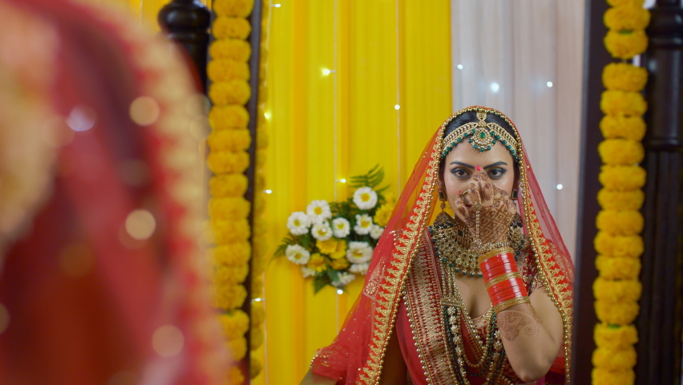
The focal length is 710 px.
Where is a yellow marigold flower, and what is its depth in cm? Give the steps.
Location: (619, 245)
Edges: (593, 241), (644, 248)
Span in pixels = √((644 - 593)² + (248 - 241)²) = 51 px
Physical span ≈ 6.6 cm
Depth = focal length · physical span / span in pixels = 710 · 6.6 / 51 = 91.9 cm
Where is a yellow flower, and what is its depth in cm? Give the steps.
Location: (620, 151)
Edges: (598, 151), (644, 152)
Span in pixels = √((644 - 598)² + (152 - 151)²) = 46 px
Physical span ≈ 6.0 cm
Depth = focal length · physical span / span in pixels = 710 · 6.0 / 46 = 92.6 cm
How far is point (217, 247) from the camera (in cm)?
92.1
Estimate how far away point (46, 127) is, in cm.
58.9
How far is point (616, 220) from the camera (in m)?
0.91
